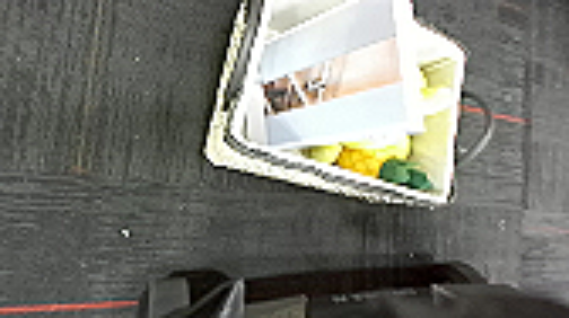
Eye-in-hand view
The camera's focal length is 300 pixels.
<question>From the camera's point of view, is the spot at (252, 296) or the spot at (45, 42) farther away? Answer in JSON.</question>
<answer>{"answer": "spot at (252, 296)"}</answer>
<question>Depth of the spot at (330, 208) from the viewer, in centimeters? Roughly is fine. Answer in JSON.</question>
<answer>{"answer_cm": 62}</answer>
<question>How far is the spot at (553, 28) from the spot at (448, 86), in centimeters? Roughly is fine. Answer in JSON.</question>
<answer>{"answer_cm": 73}</answer>
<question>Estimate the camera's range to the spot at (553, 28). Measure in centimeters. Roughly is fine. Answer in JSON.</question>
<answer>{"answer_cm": 93}</answer>
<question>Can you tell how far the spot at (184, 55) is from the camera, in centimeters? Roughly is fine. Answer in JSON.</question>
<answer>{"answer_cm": 52}</answer>
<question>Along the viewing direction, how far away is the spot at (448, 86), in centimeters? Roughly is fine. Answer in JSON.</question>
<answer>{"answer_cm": 53}</answer>
